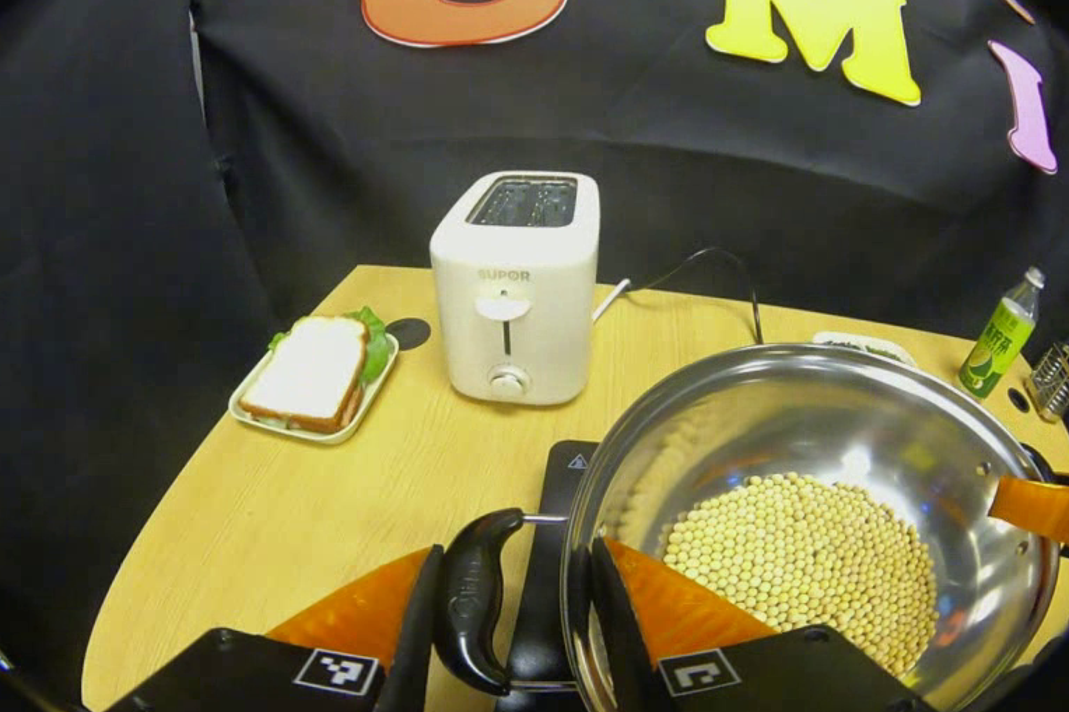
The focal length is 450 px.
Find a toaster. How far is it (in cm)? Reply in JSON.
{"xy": [515, 283], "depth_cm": 28.0}
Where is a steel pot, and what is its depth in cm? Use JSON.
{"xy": [829, 437], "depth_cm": 20.8}
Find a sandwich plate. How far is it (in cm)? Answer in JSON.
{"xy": [321, 438], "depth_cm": 31.2}
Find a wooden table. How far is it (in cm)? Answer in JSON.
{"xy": [270, 521], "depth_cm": 26.5}
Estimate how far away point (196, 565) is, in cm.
22.3
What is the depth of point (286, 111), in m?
0.454
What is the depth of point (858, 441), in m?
0.203
